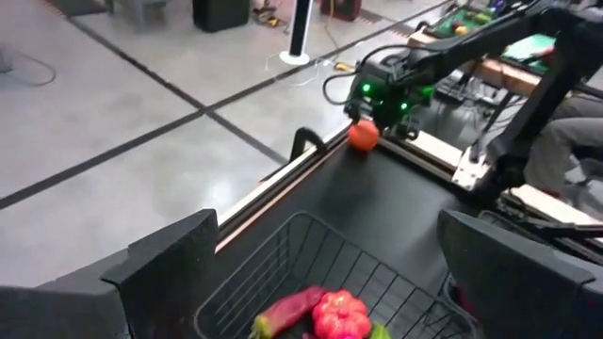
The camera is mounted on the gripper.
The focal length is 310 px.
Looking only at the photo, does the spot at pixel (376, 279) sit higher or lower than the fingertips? lower
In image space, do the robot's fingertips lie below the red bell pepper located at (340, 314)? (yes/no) no
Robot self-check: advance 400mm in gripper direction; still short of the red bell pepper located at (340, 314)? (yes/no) no
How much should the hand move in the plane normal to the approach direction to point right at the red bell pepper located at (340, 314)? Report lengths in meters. right 0.040 and down 0.274
